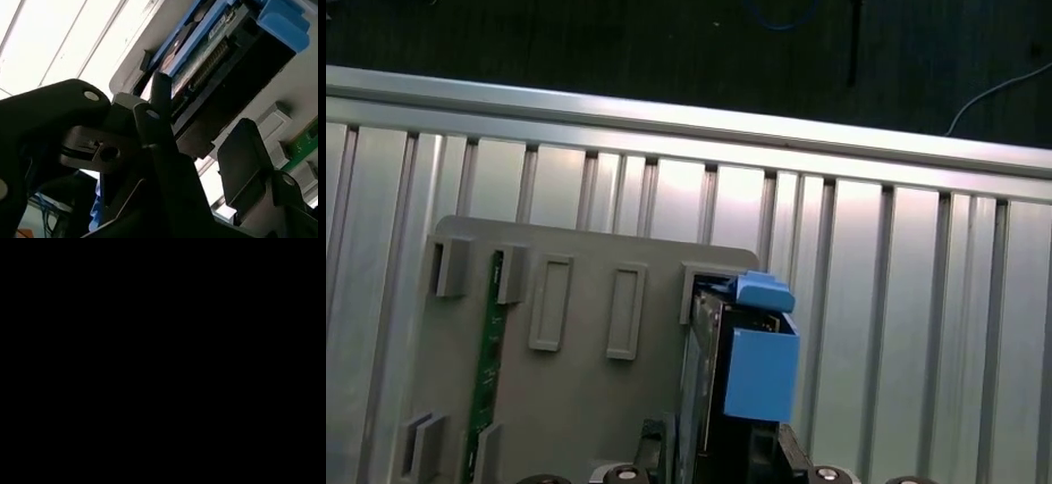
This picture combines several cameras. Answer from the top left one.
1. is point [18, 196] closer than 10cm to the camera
yes
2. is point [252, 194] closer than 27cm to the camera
yes
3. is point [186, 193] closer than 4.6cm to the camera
no
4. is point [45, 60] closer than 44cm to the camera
yes
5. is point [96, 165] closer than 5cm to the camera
no
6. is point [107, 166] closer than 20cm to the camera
yes
